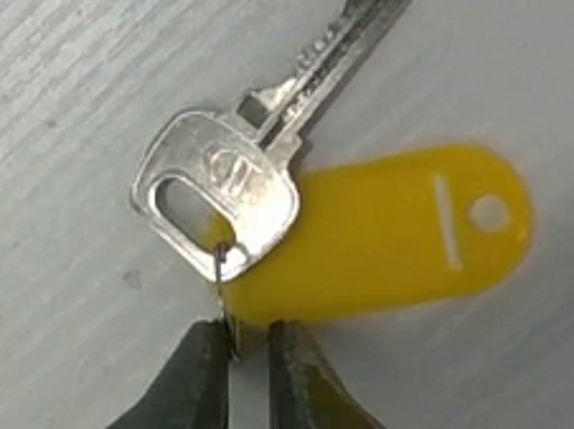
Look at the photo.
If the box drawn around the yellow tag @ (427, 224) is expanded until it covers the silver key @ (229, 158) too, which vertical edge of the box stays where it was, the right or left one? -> right
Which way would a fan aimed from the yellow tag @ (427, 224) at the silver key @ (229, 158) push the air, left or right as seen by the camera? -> left
